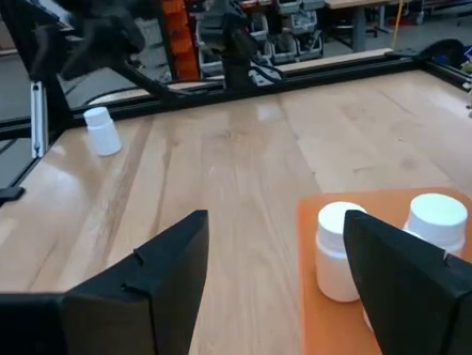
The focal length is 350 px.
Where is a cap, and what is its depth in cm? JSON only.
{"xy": [331, 214], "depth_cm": 25.0}
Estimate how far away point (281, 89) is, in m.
0.678
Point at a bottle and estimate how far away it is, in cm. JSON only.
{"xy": [333, 274], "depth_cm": 25.0}
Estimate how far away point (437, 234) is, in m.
0.228
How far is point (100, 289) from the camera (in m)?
0.059
